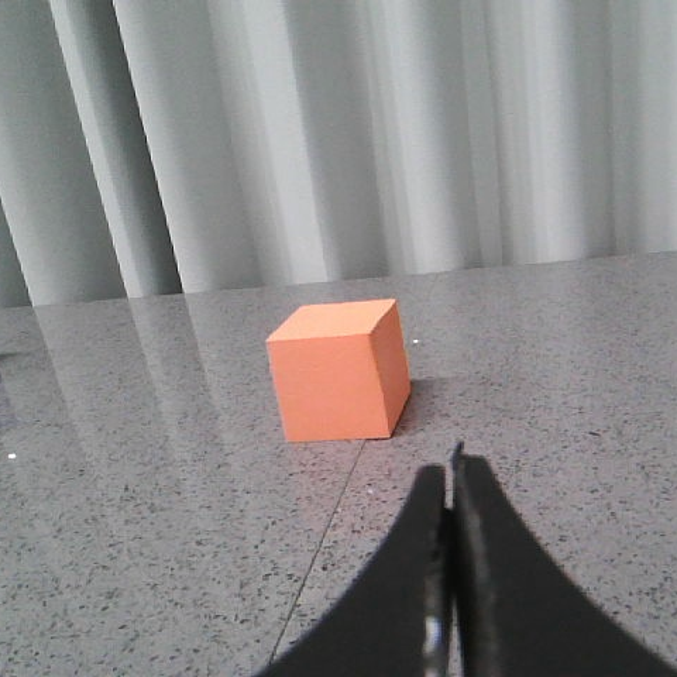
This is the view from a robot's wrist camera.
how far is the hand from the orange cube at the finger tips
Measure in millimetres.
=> 264
